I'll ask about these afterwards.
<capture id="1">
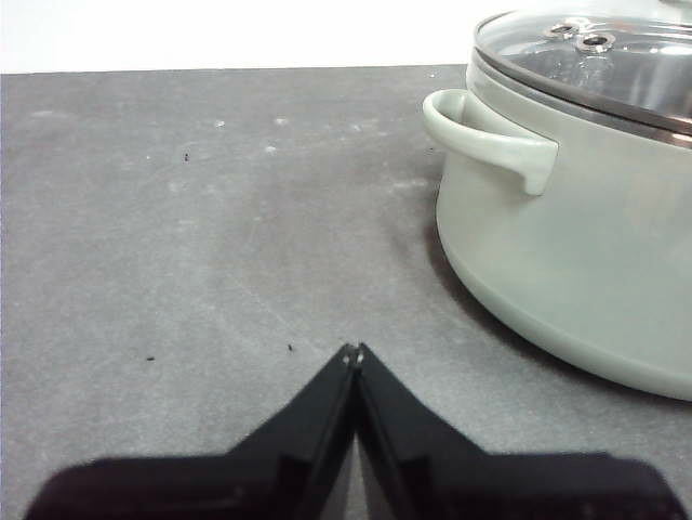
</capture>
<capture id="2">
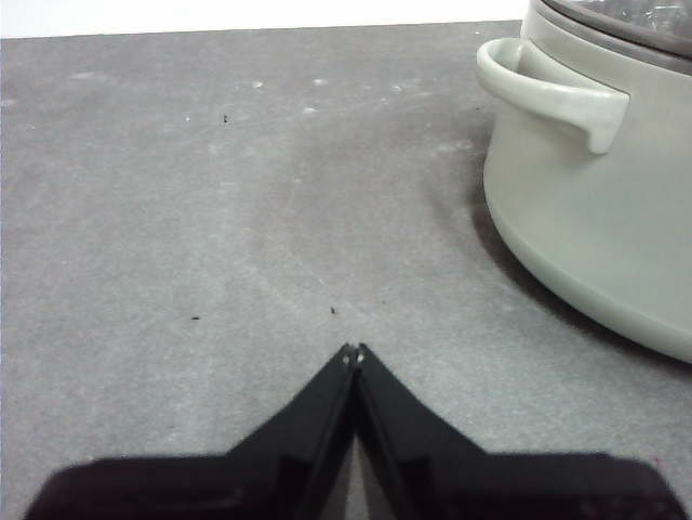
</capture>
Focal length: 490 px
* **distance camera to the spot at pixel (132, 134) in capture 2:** 0.426 m
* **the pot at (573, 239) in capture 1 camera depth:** 0.213 m
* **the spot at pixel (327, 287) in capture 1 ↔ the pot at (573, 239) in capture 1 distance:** 0.153 m
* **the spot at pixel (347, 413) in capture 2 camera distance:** 0.110 m
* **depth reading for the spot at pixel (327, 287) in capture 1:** 0.313 m
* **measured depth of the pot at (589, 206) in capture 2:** 0.216 m
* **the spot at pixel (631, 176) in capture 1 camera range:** 0.188 m
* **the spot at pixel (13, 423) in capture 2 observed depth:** 0.213 m
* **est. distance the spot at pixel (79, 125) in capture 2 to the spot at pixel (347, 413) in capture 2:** 0.437 m
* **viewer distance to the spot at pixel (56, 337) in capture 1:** 0.270 m
